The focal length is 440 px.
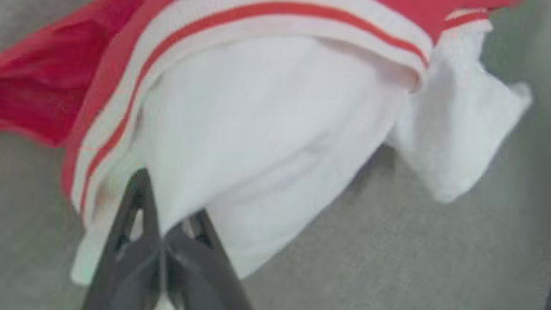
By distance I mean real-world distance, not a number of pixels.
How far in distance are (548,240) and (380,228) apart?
0.549 feet

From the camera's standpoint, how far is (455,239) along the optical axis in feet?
1.044

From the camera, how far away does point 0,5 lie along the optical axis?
0.186 meters

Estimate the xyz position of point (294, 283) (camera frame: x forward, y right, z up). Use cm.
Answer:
(24.3, 0.8, -6.6)

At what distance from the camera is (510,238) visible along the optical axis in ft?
1.155

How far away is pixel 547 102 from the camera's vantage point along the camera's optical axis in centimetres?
40.2

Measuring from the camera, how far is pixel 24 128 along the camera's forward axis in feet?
0.572

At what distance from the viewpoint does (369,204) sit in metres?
0.280

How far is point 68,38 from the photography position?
0.173 meters

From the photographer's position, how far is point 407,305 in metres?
0.286

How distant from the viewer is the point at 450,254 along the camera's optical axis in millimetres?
314

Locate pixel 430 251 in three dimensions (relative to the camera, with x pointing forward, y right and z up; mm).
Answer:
(304, 91, -58)

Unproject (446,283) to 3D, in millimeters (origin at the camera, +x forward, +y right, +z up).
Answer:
(309, 101, -78)
